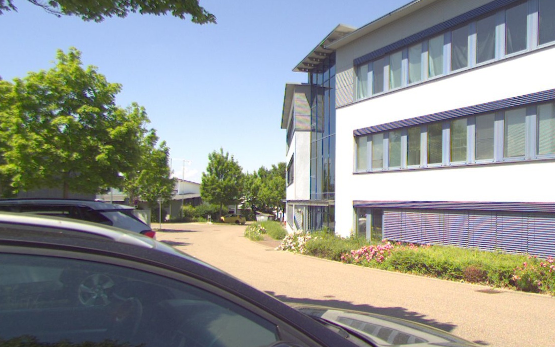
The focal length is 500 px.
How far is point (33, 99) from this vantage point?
24887 millimetres

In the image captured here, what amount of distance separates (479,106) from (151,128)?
30.9 metres

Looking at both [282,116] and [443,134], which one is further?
[282,116]

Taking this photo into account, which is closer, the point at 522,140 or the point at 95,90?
the point at 522,140

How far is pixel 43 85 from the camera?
23.6 metres

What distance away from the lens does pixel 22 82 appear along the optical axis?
23148mm

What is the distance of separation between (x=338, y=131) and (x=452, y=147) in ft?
25.5

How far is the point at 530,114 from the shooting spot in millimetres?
14669

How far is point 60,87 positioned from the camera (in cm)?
2366

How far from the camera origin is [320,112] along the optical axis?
3322 centimetres

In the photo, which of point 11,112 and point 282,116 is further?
point 282,116

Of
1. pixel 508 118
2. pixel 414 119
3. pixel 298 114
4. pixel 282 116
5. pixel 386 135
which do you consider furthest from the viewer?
pixel 282 116

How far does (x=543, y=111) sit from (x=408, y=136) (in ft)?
21.1

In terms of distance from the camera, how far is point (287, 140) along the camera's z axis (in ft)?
170

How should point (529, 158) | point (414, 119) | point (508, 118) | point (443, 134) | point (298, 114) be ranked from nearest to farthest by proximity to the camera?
point (529, 158), point (508, 118), point (443, 134), point (414, 119), point (298, 114)

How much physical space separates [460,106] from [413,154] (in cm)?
352

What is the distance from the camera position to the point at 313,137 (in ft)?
109

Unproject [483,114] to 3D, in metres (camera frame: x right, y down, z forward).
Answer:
(7.02, -1.96, 16.43)

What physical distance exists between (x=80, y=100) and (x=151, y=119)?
731 inches

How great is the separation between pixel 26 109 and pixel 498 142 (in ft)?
63.4

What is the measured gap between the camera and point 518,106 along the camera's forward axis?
15445mm

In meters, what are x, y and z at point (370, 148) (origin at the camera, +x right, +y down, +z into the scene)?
(4.26, -1.13, 22.53)

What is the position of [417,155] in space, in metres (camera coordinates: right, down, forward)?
(5.85, -0.74, 20.36)
